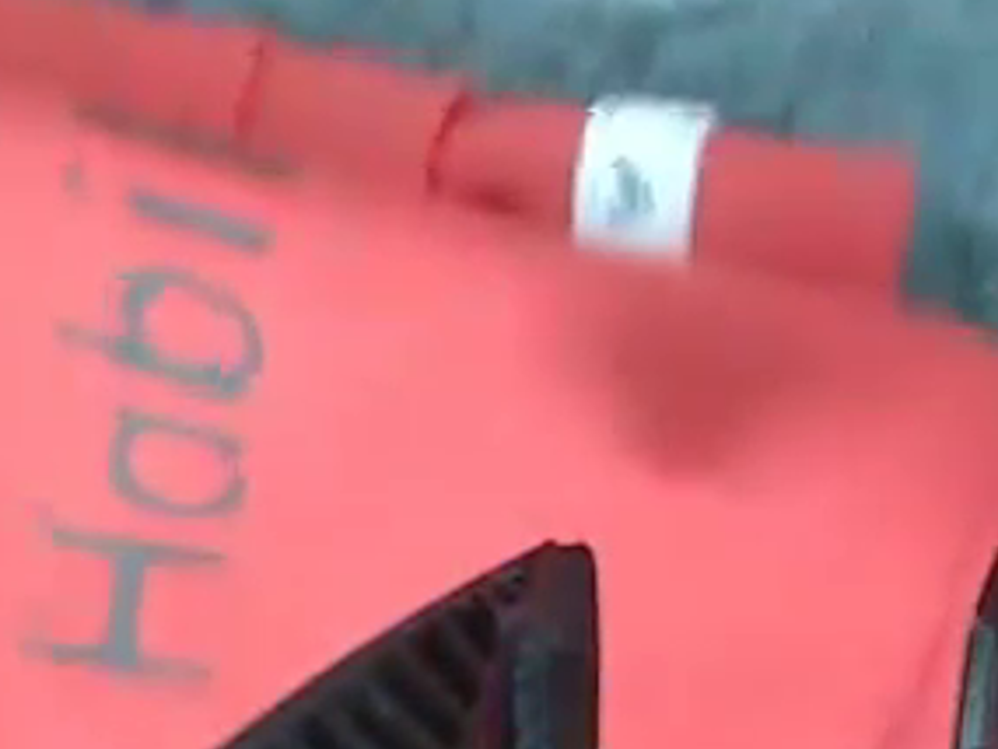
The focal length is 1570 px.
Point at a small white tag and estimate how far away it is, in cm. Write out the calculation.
Position in the image: (639, 173)
Edges: (629, 249), (650, 100)
Apparent size = sqrt((650 - 629)^2 + (249 - 100)^2) = 150 px
Actual size: about 1.3 cm
Depth = focal length * actual size / apparent size = 1570 * 1.3 / 150 = 13.6 cm
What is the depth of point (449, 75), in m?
0.14
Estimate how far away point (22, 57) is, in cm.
13.5
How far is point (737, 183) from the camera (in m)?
0.14
